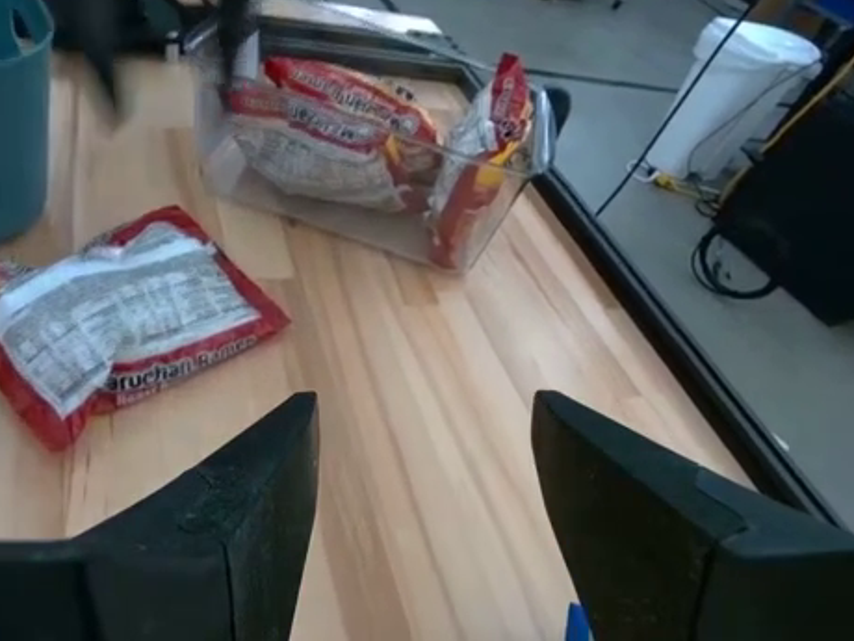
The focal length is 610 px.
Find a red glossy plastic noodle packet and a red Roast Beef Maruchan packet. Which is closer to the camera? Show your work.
Red glossy plastic noodle packet: at (489, 132), depth: about 39.6 cm
Red Roast Beef Maruchan packet: at (97, 326), depth: about 28.5 cm
Compare the depths: 28.5 < 39.6
Answer: red Roast Beef Maruchan packet
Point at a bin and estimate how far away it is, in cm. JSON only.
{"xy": [765, 58], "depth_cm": 211.4}
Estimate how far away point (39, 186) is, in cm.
36.3
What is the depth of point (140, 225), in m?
0.378
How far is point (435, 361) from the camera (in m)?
0.382
